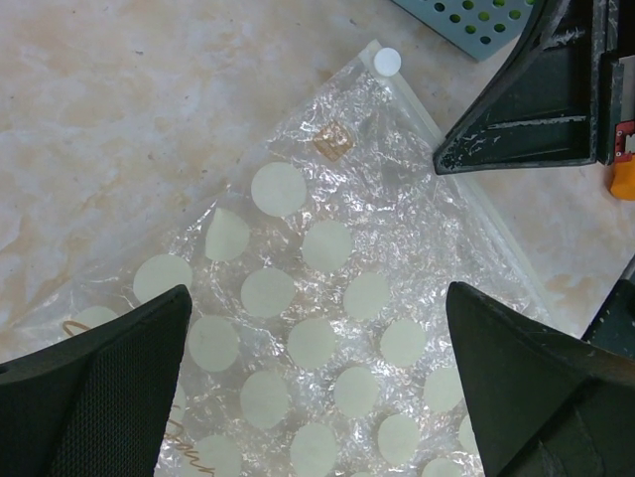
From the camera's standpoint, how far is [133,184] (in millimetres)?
248

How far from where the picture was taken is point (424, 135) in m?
0.305

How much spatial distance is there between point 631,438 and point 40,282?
0.820ft

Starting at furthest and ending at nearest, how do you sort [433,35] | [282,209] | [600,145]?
[433,35] > [282,209] > [600,145]

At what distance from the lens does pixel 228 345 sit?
9.63 inches

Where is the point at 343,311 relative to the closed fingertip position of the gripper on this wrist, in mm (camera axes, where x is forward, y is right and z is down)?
(121, 15, 27)

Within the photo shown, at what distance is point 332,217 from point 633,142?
16.2 cm

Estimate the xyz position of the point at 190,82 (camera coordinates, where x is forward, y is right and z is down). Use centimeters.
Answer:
(27.1, -8.1, -9.8)

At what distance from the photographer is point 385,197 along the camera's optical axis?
289 mm

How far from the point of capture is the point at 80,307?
227mm

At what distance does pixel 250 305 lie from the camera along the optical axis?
253 millimetres

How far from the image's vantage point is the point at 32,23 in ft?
0.809

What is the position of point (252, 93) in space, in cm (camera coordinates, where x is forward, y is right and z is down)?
(28.3, -4.3, -9.5)

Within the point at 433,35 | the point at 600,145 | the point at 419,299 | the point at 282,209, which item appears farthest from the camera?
the point at 433,35

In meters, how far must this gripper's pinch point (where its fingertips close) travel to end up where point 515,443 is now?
0.074

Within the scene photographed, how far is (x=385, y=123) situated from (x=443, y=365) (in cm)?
16.9

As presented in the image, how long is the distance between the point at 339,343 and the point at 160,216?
0.433 feet

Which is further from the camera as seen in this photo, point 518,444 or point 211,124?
point 211,124

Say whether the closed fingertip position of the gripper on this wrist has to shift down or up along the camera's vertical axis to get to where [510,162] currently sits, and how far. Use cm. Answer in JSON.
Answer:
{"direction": "up", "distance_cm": 6.1}

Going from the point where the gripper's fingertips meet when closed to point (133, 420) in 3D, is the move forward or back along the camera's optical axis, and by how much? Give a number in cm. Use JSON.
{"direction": "back", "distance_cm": 4.6}

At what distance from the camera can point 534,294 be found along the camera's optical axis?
327mm

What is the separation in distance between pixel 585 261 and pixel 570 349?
0.314 m

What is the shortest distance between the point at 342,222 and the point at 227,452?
15.1cm

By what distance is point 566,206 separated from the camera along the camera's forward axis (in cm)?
35.8

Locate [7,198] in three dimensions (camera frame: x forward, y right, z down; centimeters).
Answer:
(22.5, -16.4, -2.1)

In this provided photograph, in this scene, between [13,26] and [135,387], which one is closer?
[135,387]

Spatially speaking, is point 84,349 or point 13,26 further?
point 13,26
